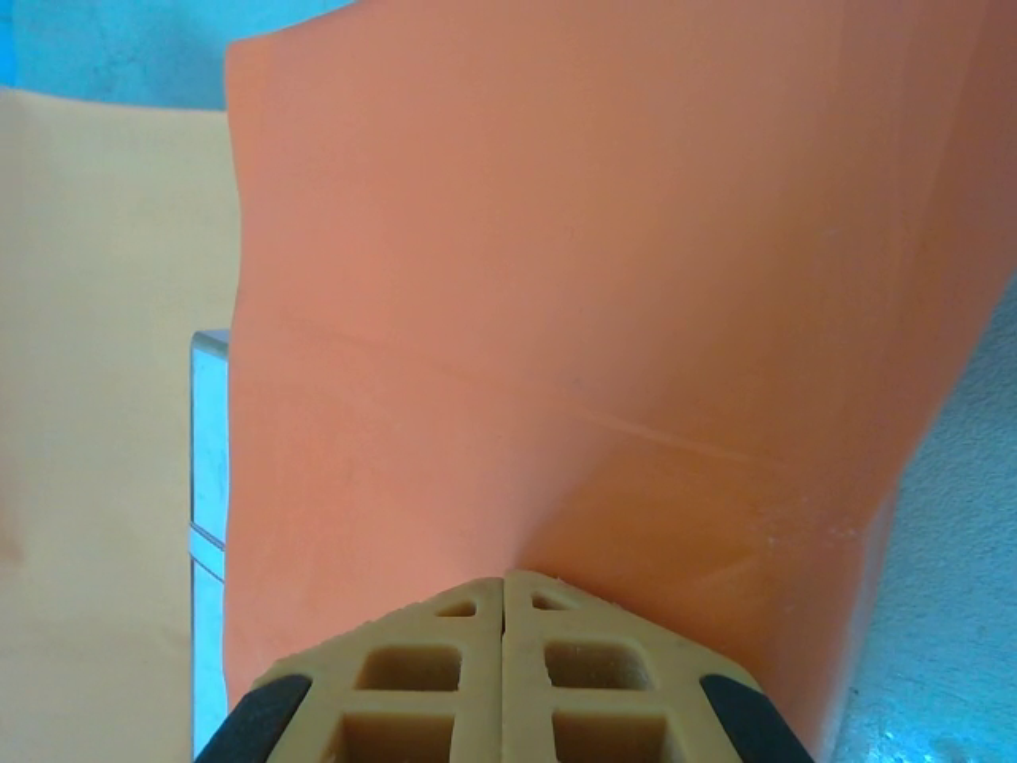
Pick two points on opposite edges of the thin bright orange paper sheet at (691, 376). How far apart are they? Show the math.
True size ≈ 14.4 cm
Edges: (232, 374), (955, 378)
Apparent size = sqrt((955 - 232)^2 + (378 - 374)^2) = 723 px
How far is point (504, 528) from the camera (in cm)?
9.8
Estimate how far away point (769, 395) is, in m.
0.081
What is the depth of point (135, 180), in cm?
34.9
